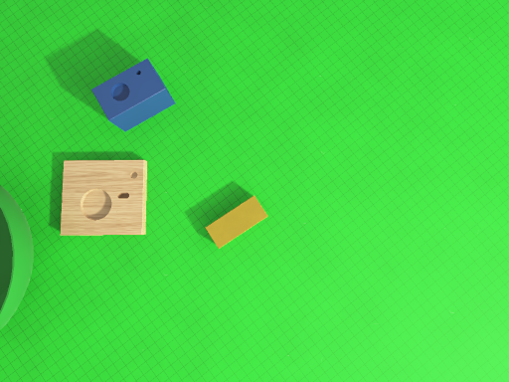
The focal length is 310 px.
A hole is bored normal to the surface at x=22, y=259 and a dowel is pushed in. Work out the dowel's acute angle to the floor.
Around 5°
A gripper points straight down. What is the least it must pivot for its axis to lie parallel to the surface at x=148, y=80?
Around 90°
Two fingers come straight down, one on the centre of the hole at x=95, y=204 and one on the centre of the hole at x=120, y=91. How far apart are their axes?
Around 13 cm
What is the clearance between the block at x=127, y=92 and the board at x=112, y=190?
Around 4 cm
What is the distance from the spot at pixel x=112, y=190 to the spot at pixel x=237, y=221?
Around 16 cm
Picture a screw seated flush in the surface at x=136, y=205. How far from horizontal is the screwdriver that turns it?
Around 90°
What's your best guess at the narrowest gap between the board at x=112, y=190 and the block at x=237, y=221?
Around 8 cm
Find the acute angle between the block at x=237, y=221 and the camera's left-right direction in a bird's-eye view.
Around 33°
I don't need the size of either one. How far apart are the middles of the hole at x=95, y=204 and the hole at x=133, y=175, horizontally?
Around 6 cm
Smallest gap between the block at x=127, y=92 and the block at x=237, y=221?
Around 16 cm
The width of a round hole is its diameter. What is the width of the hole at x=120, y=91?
Around 2 cm
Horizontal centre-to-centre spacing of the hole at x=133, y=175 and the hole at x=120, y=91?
Around 9 cm
